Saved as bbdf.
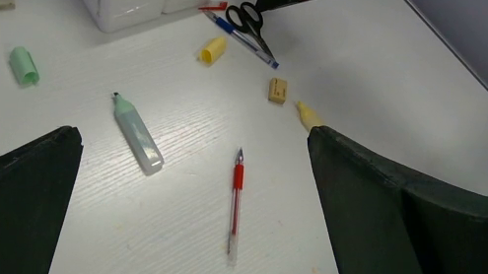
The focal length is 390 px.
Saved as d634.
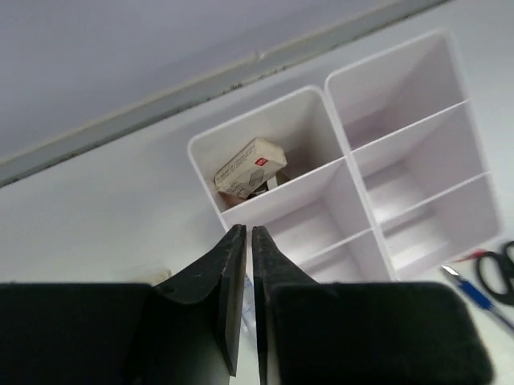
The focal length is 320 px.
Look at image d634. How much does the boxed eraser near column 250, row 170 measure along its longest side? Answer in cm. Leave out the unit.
5.9

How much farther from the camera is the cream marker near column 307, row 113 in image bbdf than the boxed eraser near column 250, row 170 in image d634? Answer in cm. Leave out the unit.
28.6

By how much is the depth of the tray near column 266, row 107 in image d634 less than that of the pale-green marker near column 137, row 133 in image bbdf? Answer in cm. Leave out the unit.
23.5

